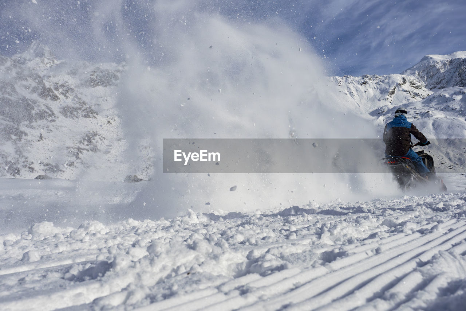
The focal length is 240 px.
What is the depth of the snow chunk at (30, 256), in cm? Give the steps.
Opposite edges: (21, 259), (40, 257)
Actual span: about 16.9 cm
Apparent span = sqrt((40 - 21)^2 + (259 - 257)^2) = 19 px
Distance = focal length * actual span / apparent span = 240 * 16.9 / 19 = 213.5 cm
